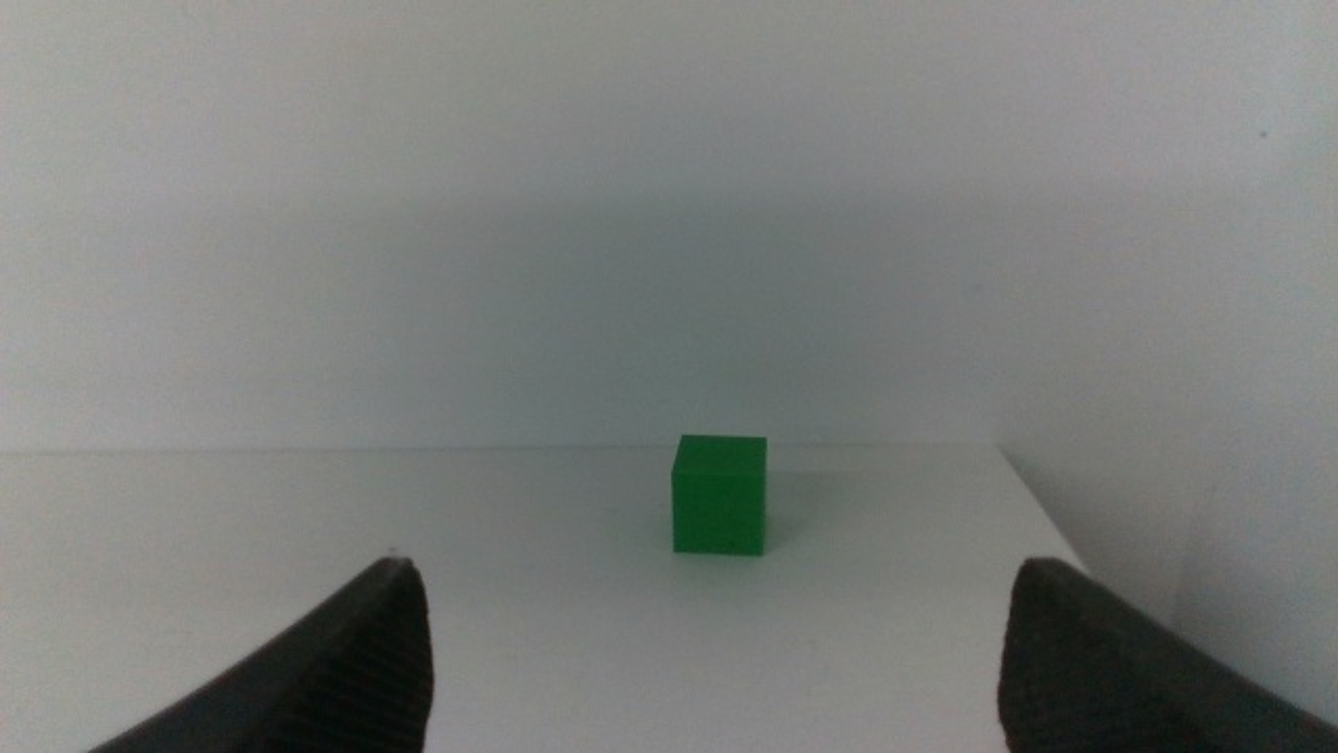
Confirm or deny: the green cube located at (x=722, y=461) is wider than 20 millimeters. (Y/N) Y
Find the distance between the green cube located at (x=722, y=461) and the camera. about 539 millimeters
